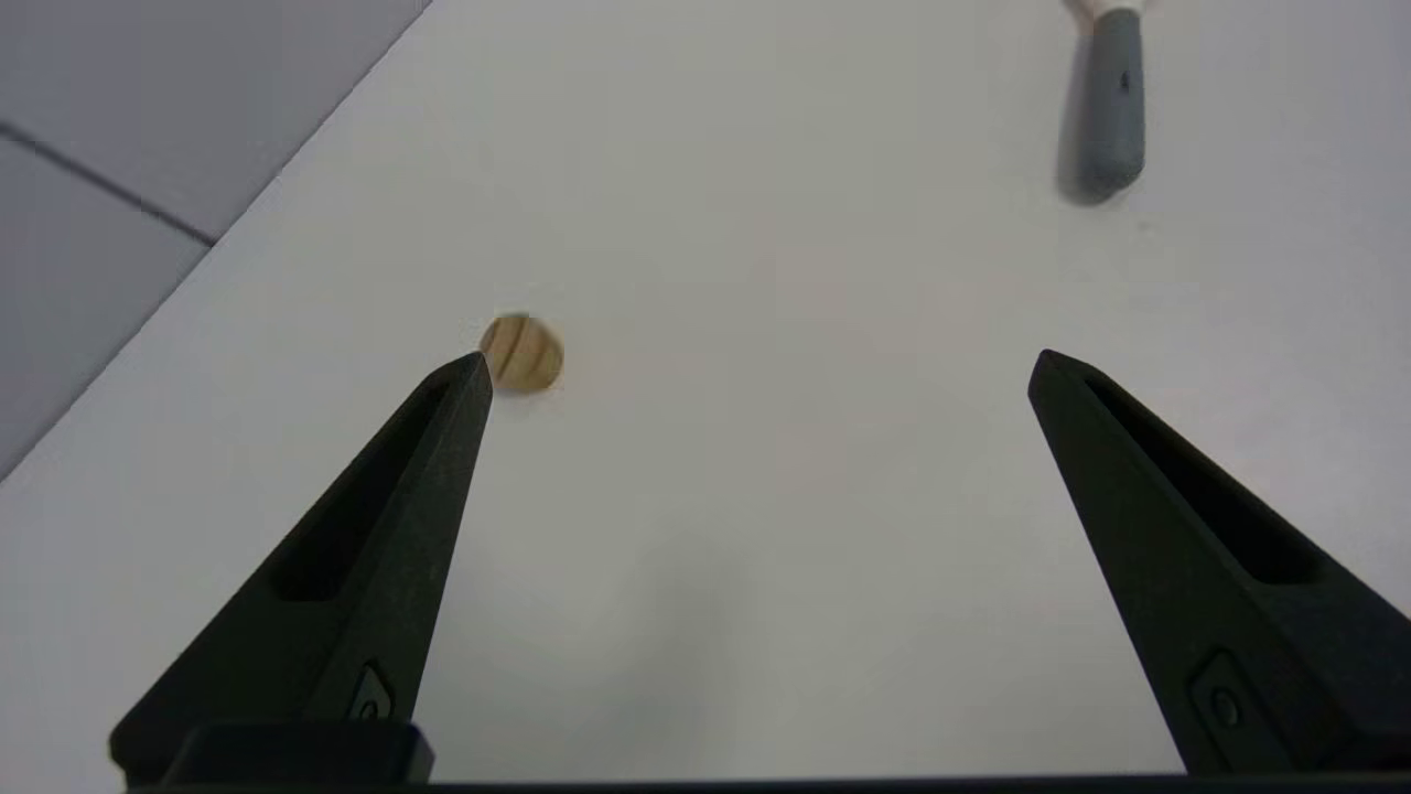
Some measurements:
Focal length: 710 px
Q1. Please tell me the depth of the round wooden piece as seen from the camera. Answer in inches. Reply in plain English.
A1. Its depth is about 12.4 inches.

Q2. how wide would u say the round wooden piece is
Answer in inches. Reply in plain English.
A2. About 1.4 inches.

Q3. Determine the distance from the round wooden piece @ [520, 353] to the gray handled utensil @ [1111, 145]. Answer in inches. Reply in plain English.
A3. Straight line: 10.5 inches.

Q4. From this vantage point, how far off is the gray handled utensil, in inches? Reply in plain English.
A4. I'd estimate 11.6 inches.

